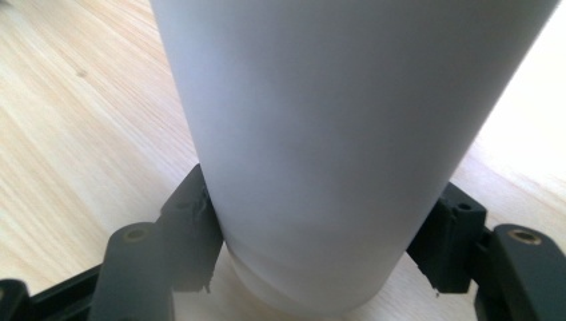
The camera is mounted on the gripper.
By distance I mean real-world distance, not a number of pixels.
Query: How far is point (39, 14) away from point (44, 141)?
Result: It's about 13 centimetres.
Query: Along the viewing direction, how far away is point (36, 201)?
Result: Roughly 13 centimetres.
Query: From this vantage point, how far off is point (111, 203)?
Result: Approximately 13 centimetres.
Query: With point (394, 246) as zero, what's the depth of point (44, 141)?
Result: About 8 centimetres further away.
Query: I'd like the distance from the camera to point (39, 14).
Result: The camera is 21 centimetres from point (39, 14).
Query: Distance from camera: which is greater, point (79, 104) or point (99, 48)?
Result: It's point (99, 48).
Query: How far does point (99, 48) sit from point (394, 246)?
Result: ~22 centimetres
